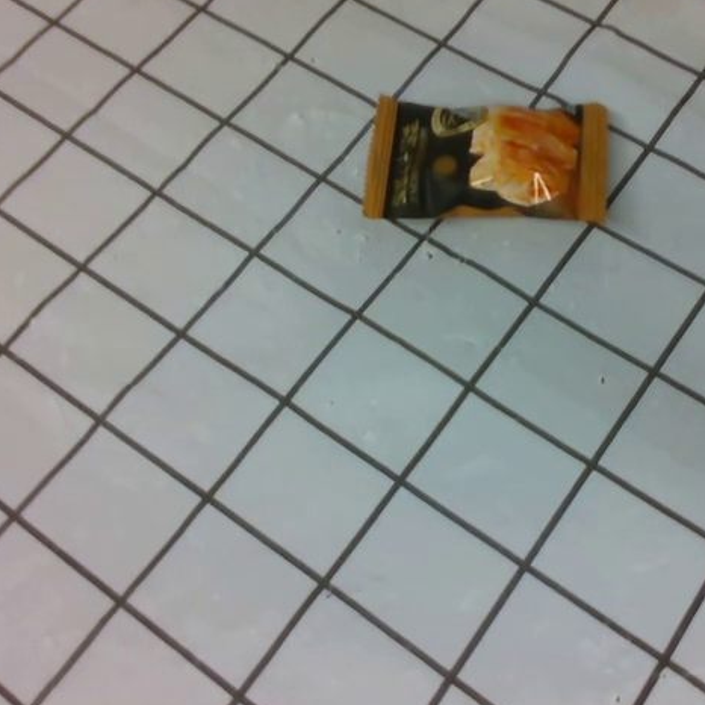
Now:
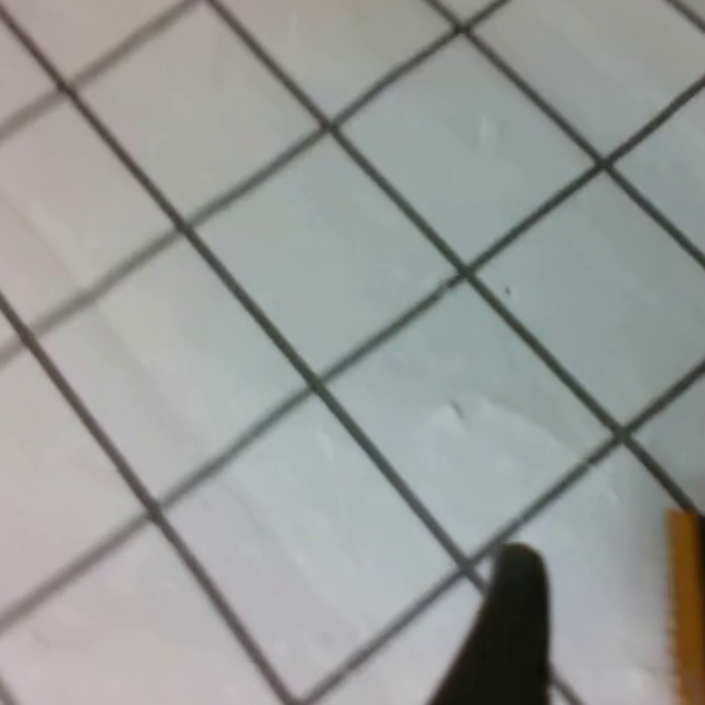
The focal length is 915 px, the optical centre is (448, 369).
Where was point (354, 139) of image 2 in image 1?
[216, 11]
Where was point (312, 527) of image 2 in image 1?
[237, 179]
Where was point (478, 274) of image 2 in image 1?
[297, 56]
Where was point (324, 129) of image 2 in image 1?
[199, 10]
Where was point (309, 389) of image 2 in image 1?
[220, 124]
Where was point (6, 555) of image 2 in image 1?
[81, 226]
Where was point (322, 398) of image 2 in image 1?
[228, 126]
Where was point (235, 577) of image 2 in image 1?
[203, 208]
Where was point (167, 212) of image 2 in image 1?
[123, 65]
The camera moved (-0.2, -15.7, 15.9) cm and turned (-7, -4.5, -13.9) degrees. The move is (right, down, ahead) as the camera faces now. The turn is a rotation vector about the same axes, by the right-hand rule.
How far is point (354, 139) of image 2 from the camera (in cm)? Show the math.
In image 1: (216, 11)
Lens distortion: small
With the camera's turn undone = (216, 11) rotated by (7, 4.5, 13.9) degrees = (389, -158)
Disparity in y = -158 - 139 = -297 px
Pixels from centre = -158 - 369 = -527 px
Depth = (focal length * move down - pixels from centre * move ahead) / disparity = (915 * (-15.7) - (-527) * 15.9) / (-297) = (-14365.5 - (-8379.3)) / (-297) = -5986.2 / (-297) = 20.2 cm
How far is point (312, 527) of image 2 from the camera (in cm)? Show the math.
In image 1: (237, 179)
Lens distortion: small
With the camera's turn undone = (237, 179) rotated by (7, 4.5, 13.9) degrees = (371, 25)
Disparity in y = 25 - 527 = -502 px
Pixels from centre = 25 - 369 = -344 px
Depth = (focal length * move down - pixels from centre * move ahead) / disparity = (915 * (-15.7) - (-344) * 15.9) / (-502) = (-14365.5 - (-5469.6)) / (-502) = -8895.9 / (-502) = 17.7 cm
